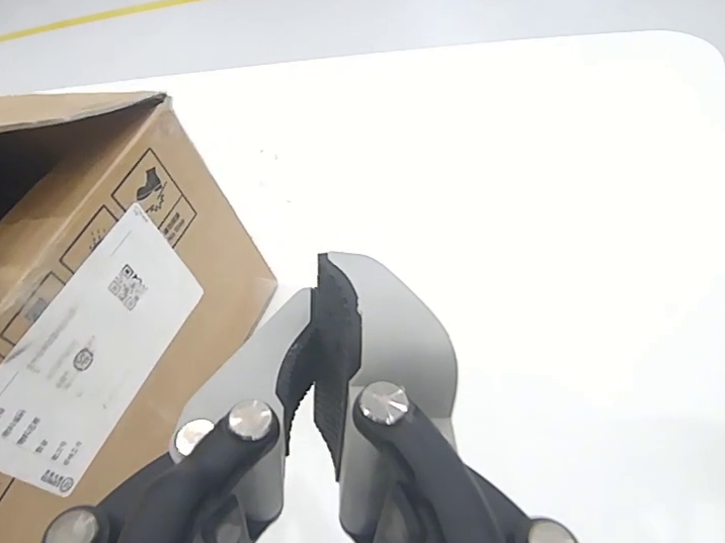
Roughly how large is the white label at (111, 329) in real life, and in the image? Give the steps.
Real size ≈ 12.4 cm
Endpoints: (1, 471), (173, 250)
Size in the image = sqrt((173 - 1)^2 + (471 - 250)^2) = 280 px
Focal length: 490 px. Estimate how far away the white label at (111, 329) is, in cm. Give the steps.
Depth = focal length * real size / size in the image = 490 * 12.4 / 280 = 21.7 cm
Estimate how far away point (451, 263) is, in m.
0.330
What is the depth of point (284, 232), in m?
0.395
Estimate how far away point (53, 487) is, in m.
0.218
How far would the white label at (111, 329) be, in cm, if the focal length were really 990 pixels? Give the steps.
Depth = focal length * real size / size in the image = 990 * 12.4 / 280 = 43.8 cm
